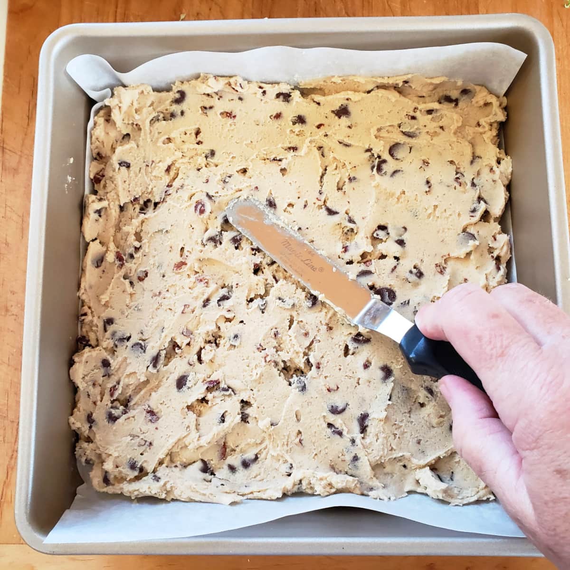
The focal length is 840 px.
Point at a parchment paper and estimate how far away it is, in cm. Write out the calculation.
Pixel: (290, 71)
Edge pixels: (225, 529), (325, 50)
Size in pixels = √((325 - 225)² + (529 - 50)²) = 489 px
Physical size ≈ 24.1 cm
Distance from the camera = focal length · physical size / size in pixels = 840 · 24.1 / 489 = 41.4 cm
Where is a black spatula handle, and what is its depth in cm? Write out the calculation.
Pixel: (435, 357)
Edge pixels: (402, 340), (484, 390)
Size in pixels = √((484 - 402)² + (390 - 340)²) = 96 px
Physical size ≈ 4.3 cm
Distance from the camera = focal length · physical size / size in pixels = 840 · 4.3 / 96 = 37.6 cm
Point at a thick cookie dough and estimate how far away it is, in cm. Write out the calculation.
Pixel: (244, 321)
Edge pixels: (138, 496), (412, 79)
Size in pixels = √((412 - 138)² + (496 - 79)²) = 499 px
Physical size ≈ 25.2 cm
Distance from the camera = focal length · physical size / size in pixels = 840 · 25.2 / 499 = 42.4 cm
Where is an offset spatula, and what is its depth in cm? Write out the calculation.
Pixel: (344, 291)
Edge pixels: (230, 205), (481, 387)
Size in pixels = √((481 - 230)² + (387 - 205)²) = 310 px
Physical size ≈ 15.2 cm
Distance from the camera = focal length · physical size / size in pixels = 840 · 15.2 / 310 = 41.2 cm
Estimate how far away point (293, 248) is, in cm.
41.9
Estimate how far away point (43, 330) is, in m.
0.400
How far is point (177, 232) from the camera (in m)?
0.431
